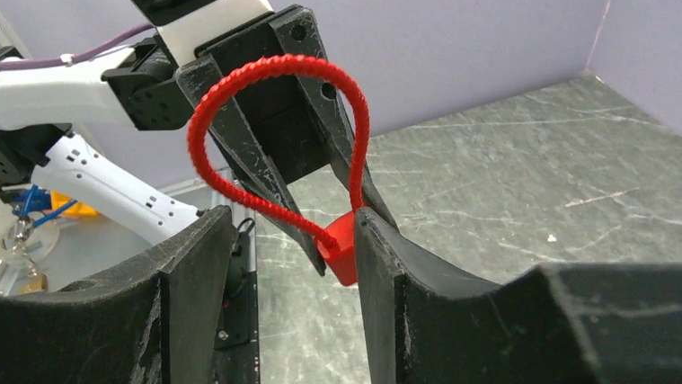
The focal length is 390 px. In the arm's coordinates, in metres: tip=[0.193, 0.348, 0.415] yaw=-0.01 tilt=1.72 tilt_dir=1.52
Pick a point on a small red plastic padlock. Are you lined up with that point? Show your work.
Small red plastic padlock: pixel (339, 258)
Where the gripper would land if it went straight down: (293, 215)
Error right in the picture ≈ 0.010 m
Error up in the picture ≈ 0.011 m, ignoring height (the point only appears below the landing spot because of the viewpoint)
Picture right, in the arm's axes = (cos(yaw), sin(yaw)) = (cos(-0.01), sin(-0.01)) = (1.000, -0.010)
Picture up, in the arm's axes = (-sin(yaw), cos(yaw)) = (0.010, 1.000)
Move = error right × picture right + error up × picture up = 0.010 × (1.000, -0.010) + 0.011 × (0.010, 1.000) = (0.010, 0.011) m
New position = tip + move = (0.193, 0.348) + (0.010, 0.011) = (0.203, 0.359) m
Length of the move = √(0.010² + 0.011²) = 0.015 m
Lined up (within 0.02 m)? 0.015 < 0.02, so yes
